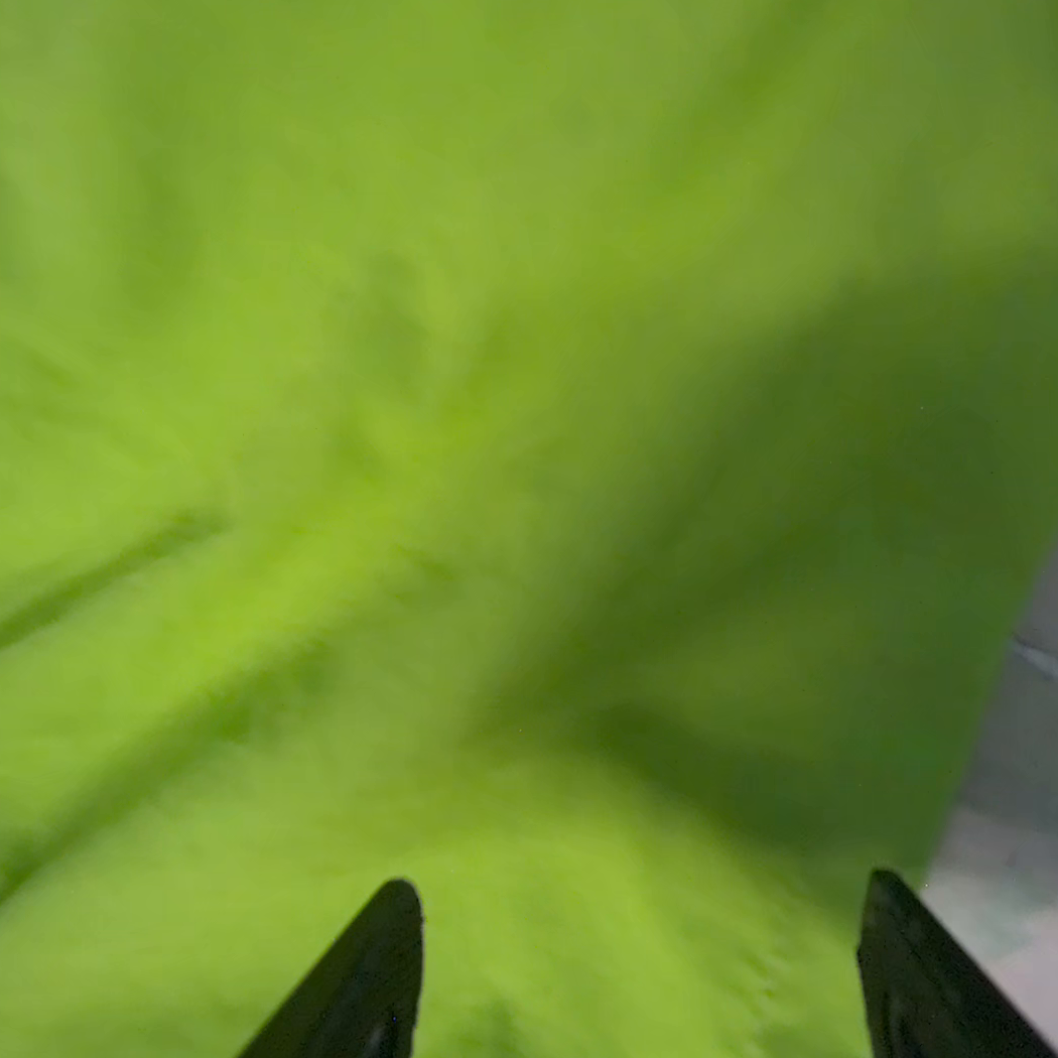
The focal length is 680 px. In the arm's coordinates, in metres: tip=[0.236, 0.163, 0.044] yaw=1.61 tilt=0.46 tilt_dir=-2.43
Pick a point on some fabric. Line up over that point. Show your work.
Fabric: at (378, 361)
Going straight down, the gripper lands at: (660, 819)
Offset right in the image ≈ -0.043 m
Offset up in the image ≈ 0.072 m
Image right, in the arm's axes = (cos(yaw), sin(yaw)) = (cos(1.61), sin(1.61)) = (-0.039, 0.999)
Image up, in the arm's axes = (-sin(yaw), cos(yaw)) = (-0.999, -0.039)
Move = offset right × image right + offset up × image up = -0.043 × (-0.039, 0.999) + 0.072 × (-0.999, -0.039) = (-0.070, -0.046) m
Target = tip + move = (0.236, 0.163) + (-0.070, -0.046) = (0.166, 0.117) m
Distance to move = √((-0.070)² + (-0.046)²) = 0.084 m
Lined up to begin with (within 0.02 m)? 0.084 ≥ 0.02, so no
